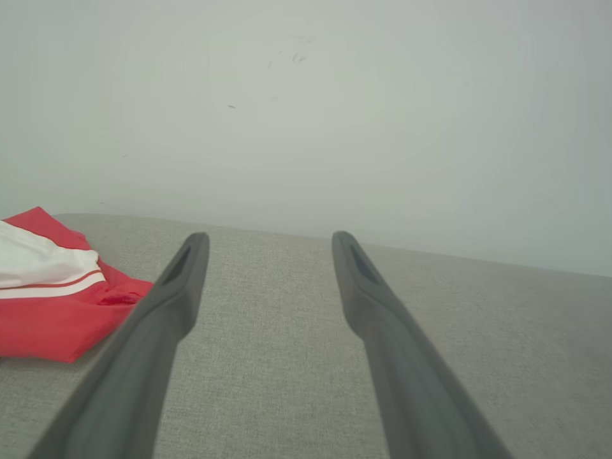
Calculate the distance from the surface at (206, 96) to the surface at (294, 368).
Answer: A straight line from the surface at (206, 96) to the surface at (294, 368) would be 47.9 centimetres long.
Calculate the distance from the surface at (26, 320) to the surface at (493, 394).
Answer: A straight line from the surface at (26, 320) to the surface at (493, 394) would be 39.6 centimetres long.
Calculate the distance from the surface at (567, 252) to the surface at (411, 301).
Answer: A straight line from the surface at (567, 252) to the surface at (411, 301) would be 55.7 centimetres long.
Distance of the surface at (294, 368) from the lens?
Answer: The surface at (294, 368) is at a depth of 26.8 centimetres.
